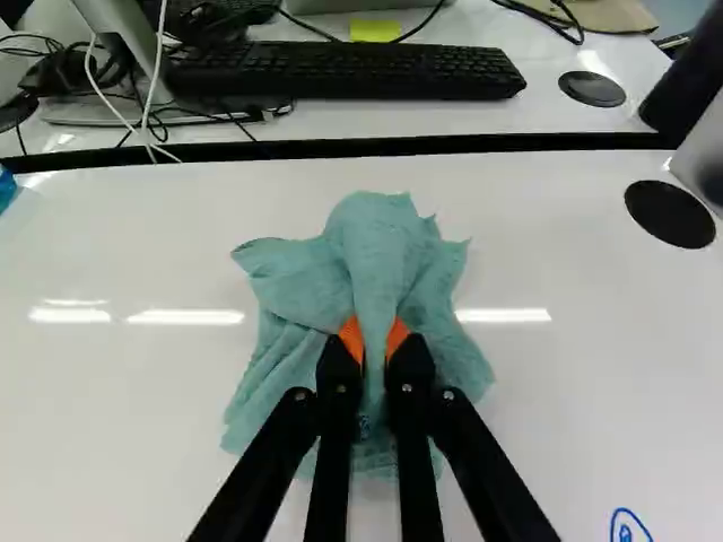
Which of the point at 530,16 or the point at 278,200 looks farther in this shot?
the point at 530,16

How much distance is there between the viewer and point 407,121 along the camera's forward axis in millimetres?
332

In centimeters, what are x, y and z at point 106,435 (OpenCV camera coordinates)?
(-18.2, 10.5, 17.9)

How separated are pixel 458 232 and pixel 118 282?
1.020 feet

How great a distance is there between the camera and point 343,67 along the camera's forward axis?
333mm

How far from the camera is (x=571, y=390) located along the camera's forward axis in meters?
0.192

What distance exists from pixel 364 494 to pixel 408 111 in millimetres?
393

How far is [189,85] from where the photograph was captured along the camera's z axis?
1.060 feet

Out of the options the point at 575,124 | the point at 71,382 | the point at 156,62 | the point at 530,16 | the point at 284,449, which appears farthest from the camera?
the point at 530,16

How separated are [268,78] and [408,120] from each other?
0.178 m

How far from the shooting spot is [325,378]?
117mm

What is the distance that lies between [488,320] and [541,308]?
47 millimetres

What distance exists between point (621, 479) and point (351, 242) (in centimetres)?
22.9

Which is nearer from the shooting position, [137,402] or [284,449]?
[284,449]

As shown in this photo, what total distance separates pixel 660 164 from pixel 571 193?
0.431 ft

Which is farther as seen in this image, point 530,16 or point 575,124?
point 530,16

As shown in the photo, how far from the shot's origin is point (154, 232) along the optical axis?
0.260 meters

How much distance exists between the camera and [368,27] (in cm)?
44.7

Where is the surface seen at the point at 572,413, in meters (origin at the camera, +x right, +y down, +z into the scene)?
(0.139, 0.092, 0.185)

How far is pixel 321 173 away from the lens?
29.6 centimetres

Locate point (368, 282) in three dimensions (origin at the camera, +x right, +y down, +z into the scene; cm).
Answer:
(-0.2, 0.1, 15.1)

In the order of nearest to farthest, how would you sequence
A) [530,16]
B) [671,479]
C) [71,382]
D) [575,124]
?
[671,479]
[71,382]
[575,124]
[530,16]

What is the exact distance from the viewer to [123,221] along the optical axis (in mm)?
266
